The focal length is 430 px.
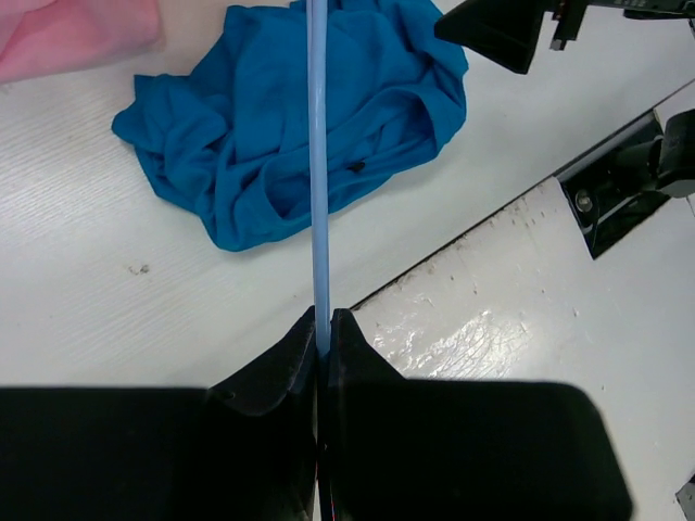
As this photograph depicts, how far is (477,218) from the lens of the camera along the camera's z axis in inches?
19.79

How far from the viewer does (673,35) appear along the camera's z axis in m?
0.60

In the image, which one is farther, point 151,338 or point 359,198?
point 359,198

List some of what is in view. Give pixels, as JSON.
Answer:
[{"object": "hanger", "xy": [317, 162]}]

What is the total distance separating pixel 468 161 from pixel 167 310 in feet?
1.20

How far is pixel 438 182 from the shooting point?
48.4cm

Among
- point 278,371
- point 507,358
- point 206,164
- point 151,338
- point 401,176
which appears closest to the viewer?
point 278,371

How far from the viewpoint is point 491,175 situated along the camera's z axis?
1.663ft

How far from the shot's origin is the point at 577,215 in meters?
0.55

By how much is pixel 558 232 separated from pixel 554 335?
0.13 metres

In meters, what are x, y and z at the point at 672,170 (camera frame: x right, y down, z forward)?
(0.367, -0.107, 0.467)

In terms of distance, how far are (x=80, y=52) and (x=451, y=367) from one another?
1.578ft

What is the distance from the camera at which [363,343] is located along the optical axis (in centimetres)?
10.7

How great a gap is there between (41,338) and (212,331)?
14.3cm

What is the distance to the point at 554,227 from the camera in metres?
0.54

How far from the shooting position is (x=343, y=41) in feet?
1.28

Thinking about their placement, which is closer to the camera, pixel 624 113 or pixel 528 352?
pixel 528 352

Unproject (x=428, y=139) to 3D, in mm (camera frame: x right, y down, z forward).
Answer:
(83, -124, 411)
